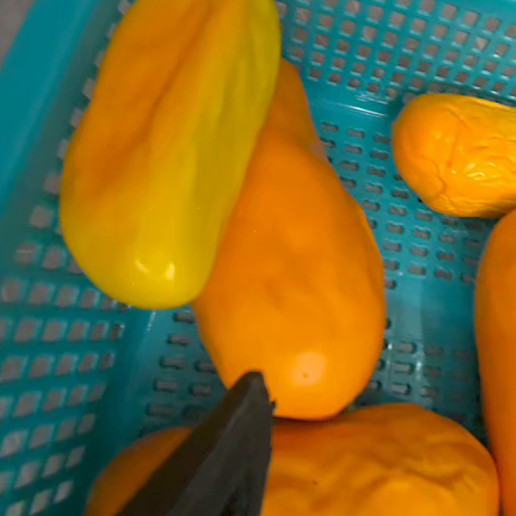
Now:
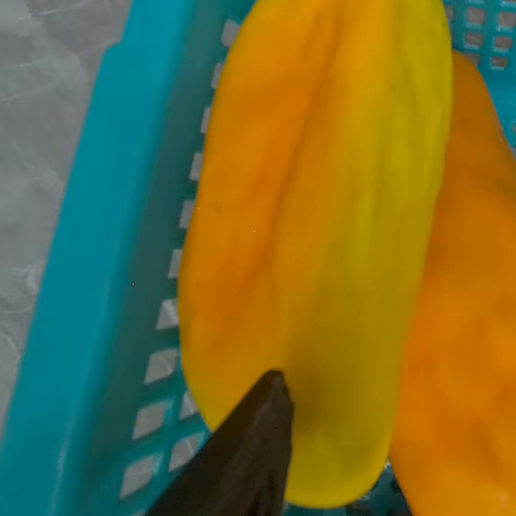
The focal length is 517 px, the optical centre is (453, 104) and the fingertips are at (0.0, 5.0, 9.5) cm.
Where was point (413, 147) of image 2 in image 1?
[248, 90]
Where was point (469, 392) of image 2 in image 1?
[265, 262]
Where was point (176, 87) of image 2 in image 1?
[83, 31]
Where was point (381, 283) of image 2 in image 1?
[218, 165]
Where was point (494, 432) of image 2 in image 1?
[280, 285]
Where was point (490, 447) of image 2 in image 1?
[276, 293]
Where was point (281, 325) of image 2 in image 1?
[148, 177]
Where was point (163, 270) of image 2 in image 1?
[54, 151]
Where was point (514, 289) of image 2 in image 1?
[305, 201]
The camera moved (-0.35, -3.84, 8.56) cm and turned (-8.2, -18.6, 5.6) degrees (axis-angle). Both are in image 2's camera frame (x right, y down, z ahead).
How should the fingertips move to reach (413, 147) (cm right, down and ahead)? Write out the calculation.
Same point in image 1: (248, 90)
Lens distortion: small
Corrected for the turn = (248, 90) rotated by (8.2, 18.6, -5.6) degrees = (421, 29)
Disparity in y = 29 - 147 = -118 px
Pixels from centre = 29 - 104 = -75 px
Depth = (focal length * move down - pixels from centre * move ahead) / disparity = (517 * (-3.84) - (-75) * 8.56) / (-118) = (-1985.28 - (-642)) / (-118) = -1343.28 / (-118) = 11.4 cm
Right of the camera = (x - centre x) * depth / focal length = (413 - 453) * 11.4 / 517 = -0.9 cm
Down from the camera = (y - centre y) * depth / focal length = (147 - 104) * 11.4 / 517 = 0.9 cm
From the fingertips = (right, down, depth) - fingertips = (-0.9, 0.9, 11.4) - (0.0, 5.0, 9.5) = (-0.9, -4.1, 1.9) cm
If I closed now, would that point be between the fingertips? no
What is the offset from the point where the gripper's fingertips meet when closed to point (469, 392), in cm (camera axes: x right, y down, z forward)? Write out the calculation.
Same point in image 1: (265, 262)
Lens distortion: small
Corrected for the turn = (265, 262) rotated by (8.2, 18.6, -5.6) degrees = (455, 185)
Disparity in y = 185 - 392 = -207 px
Pixels from centre = 185 - 104 = 81 px
Depth = (focal length * move down - pixels from centre * move ahead) / disparity = (517 * (-3.84) - 81 * 8.56) / (-207) = (-1985.28 - 693.36) / (-207) = -2678.64 / (-207) = 12.9 cm
Right of the camera ~ 0.4 cm
Down from the camera ~ 6.8 cm
From the fingertips = (right, down, depth) - fingertips = (0.4, 6.8, 12.9) - (0.0, 5.0, 9.5) = (0.4, 1.8, 3.4) cm
If I closed now, would that point be between the fingertips? no
